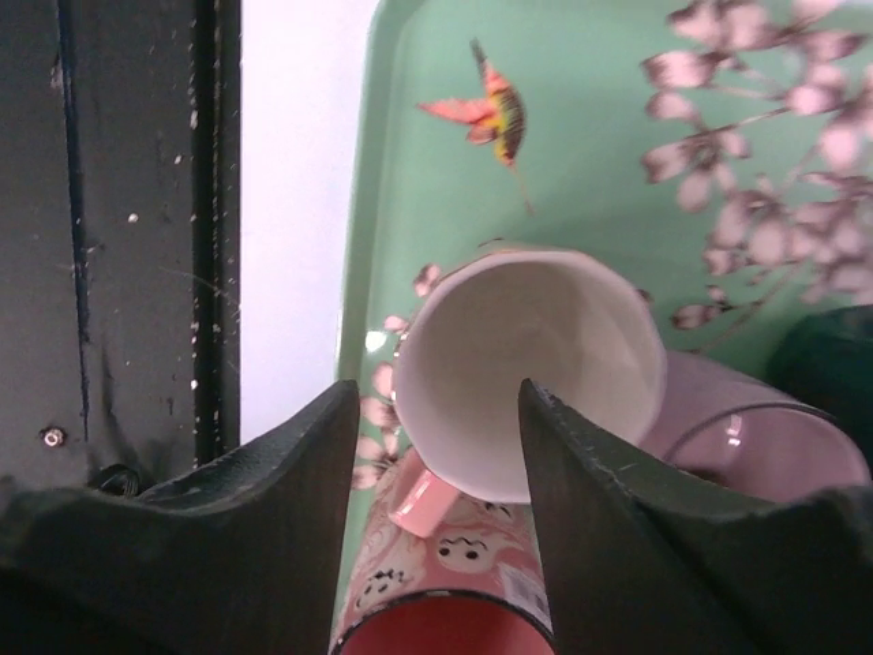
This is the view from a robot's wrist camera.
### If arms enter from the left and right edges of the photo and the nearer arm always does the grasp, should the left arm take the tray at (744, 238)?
no

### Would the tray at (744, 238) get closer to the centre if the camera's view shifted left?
no

